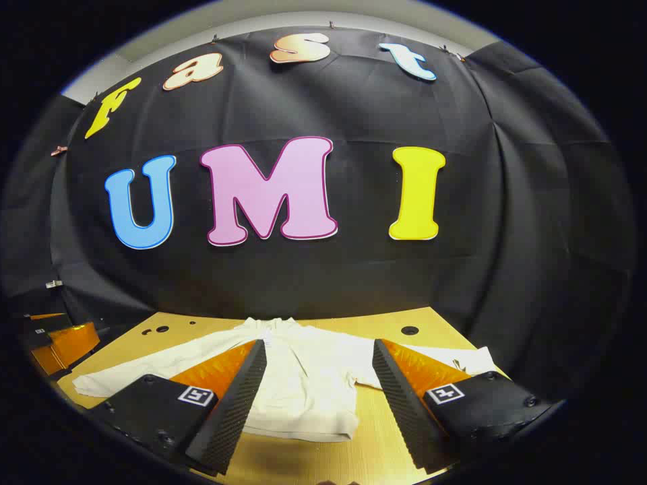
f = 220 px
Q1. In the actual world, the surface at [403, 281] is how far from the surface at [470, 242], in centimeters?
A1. 29.2cm.

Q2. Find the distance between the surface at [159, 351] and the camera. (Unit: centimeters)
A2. 42.3cm.

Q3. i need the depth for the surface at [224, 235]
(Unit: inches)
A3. 21.2in.

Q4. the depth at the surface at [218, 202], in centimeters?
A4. 51.8cm.

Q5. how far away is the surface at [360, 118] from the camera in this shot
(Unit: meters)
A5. 0.513m.

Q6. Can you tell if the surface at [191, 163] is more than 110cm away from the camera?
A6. No.

